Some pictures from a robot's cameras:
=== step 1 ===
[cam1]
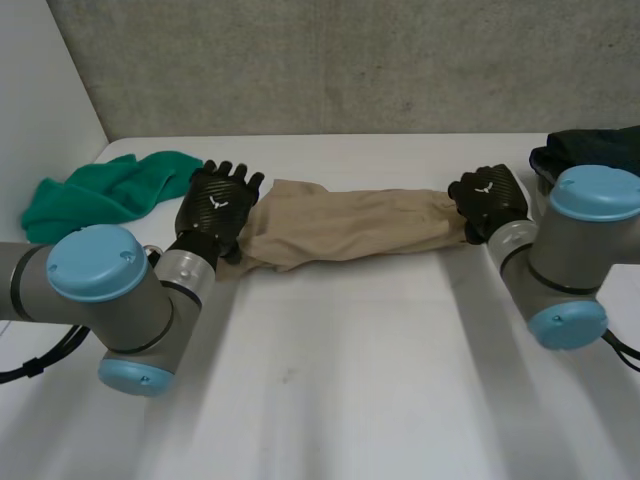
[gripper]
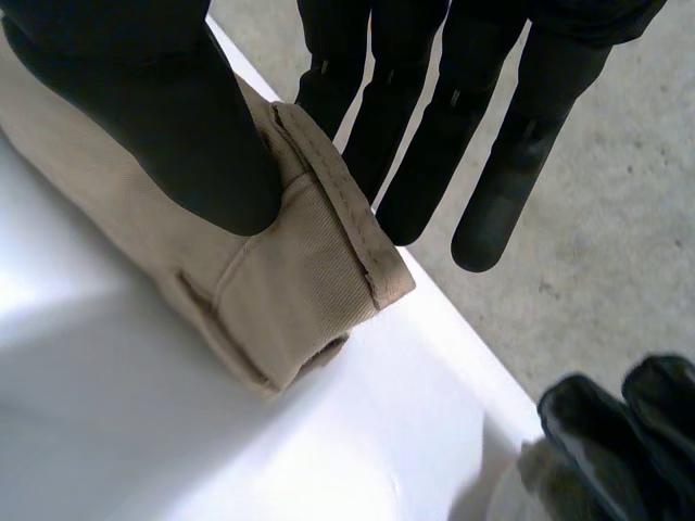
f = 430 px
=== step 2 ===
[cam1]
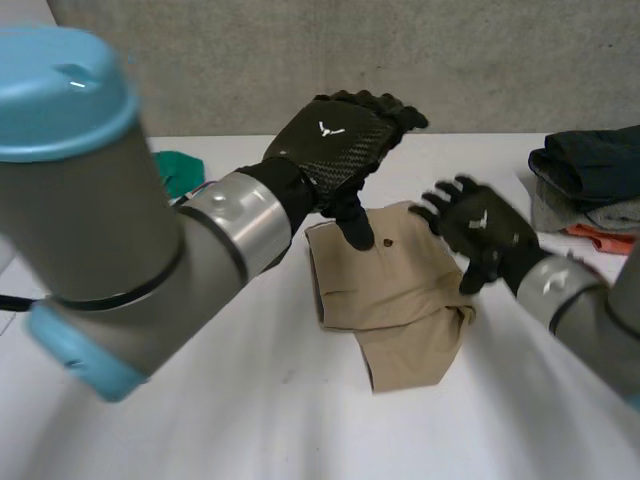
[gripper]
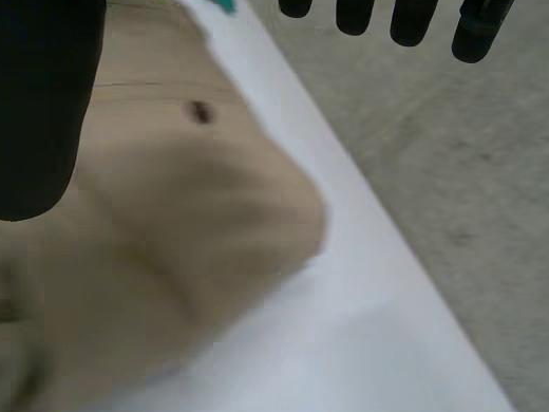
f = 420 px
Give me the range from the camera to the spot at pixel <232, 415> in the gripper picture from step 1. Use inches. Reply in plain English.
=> Relative to the camera, the spot at pixel <232, 415> in the gripper picture from step 1 sits at a depth of 7.5 in.
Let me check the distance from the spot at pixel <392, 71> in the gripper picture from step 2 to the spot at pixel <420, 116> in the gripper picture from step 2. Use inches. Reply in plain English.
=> A string stretched from the spot at pixel <392, 71> in the gripper picture from step 2 to the spot at pixel <420, 116> in the gripper picture from step 2 would measure 3.7 in.
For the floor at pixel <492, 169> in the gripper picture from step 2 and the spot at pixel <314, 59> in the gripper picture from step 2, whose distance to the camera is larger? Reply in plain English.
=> Comparing the floor at pixel <492, 169> in the gripper picture from step 2 with the spot at pixel <314, 59> in the gripper picture from step 2, the object at greater depth is the spot at pixel <314, 59> in the gripper picture from step 2.
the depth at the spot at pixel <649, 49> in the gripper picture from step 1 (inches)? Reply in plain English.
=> The spot at pixel <649, 49> in the gripper picture from step 1 is at a depth of 17.9 in.
